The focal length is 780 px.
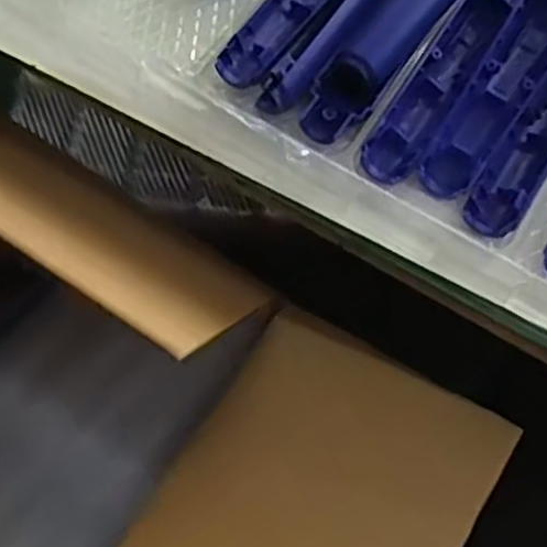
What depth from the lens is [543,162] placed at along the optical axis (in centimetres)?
45.2

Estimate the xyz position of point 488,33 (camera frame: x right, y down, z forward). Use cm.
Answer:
(13.2, -14.8, 48.7)

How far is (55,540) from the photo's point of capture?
0.56 metres

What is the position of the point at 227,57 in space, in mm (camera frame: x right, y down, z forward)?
(-28, -131, 474)

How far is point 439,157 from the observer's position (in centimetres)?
45.7

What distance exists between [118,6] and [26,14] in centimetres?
5.8

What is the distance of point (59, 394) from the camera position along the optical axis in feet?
1.91

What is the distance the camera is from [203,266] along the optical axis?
1.728 feet

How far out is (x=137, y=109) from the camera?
0.47 meters

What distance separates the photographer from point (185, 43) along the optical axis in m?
0.49

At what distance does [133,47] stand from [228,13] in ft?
0.21

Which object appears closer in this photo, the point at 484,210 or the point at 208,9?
the point at 484,210

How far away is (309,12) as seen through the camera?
1.611ft

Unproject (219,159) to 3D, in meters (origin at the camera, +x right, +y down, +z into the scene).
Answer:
(-0.032, -0.068, 0.464)

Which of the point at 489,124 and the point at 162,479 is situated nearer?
the point at 489,124

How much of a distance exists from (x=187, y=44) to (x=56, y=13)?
88 mm

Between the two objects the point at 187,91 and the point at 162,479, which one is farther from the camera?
the point at 162,479

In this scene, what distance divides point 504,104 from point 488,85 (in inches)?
0.60

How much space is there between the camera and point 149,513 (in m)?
0.51

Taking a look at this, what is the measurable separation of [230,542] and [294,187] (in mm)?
233

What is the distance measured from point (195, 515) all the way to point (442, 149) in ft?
0.92
